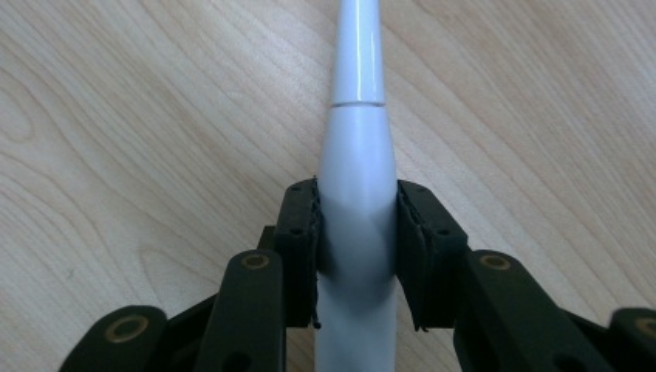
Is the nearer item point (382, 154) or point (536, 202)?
point (382, 154)

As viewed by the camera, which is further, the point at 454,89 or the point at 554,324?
the point at 454,89

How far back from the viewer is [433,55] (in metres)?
0.12

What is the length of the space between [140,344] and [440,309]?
0.06 m

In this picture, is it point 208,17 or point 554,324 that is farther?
point 208,17

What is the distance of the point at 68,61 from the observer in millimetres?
114

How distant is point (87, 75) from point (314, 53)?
0.257ft

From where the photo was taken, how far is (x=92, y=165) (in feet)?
0.38

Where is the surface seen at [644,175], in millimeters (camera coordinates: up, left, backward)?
(4, -118, -125)

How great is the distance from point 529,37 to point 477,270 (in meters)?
0.10

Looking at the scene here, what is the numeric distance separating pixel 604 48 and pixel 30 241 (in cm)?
21.6

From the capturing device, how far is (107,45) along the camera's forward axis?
114 millimetres

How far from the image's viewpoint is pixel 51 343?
0.386 feet

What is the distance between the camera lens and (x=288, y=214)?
81 millimetres

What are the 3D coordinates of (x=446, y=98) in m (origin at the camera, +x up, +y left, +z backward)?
(0.031, -0.043, -0.120)

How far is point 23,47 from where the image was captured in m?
0.11

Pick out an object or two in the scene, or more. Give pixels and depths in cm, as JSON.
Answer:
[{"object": "white electric toothbrush handle", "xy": [356, 233], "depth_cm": 8.9}]

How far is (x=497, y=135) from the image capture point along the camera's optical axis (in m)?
0.12
